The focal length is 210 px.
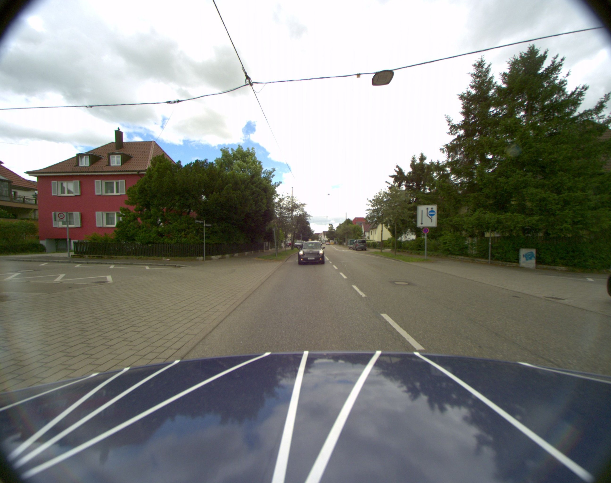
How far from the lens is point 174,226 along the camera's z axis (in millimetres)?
13771

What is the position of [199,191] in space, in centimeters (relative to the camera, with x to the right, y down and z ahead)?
(-667, -327, 1340)

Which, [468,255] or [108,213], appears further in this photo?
[108,213]

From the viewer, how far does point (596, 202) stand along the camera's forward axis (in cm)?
1035

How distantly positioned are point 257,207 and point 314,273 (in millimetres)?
8949

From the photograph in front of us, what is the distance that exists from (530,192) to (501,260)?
4596 millimetres

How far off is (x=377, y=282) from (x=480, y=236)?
11.4 m

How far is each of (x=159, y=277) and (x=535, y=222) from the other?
1831 cm

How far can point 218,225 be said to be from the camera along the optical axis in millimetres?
15478

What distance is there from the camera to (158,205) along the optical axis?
1345 centimetres

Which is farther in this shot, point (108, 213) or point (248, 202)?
point (108, 213)

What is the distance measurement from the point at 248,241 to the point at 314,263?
8829 millimetres

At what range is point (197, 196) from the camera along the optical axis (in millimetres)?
13453

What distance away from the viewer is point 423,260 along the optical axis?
1555cm

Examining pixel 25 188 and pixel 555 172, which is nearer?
pixel 555 172

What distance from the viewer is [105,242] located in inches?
574

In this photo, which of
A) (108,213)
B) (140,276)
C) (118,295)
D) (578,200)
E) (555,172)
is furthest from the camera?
(108,213)

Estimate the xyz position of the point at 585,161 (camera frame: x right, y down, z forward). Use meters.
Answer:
(13.96, -4.14, 10.75)

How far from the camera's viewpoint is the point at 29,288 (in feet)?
23.2

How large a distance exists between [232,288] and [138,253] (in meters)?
10.8

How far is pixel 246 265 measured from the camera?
45.9 ft

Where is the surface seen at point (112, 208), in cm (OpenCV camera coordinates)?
(-1754, -316, 1937)

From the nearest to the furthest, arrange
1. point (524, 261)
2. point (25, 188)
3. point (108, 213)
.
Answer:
1. point (524, 261)
2. point (108, 213)
3. point (25, 188)
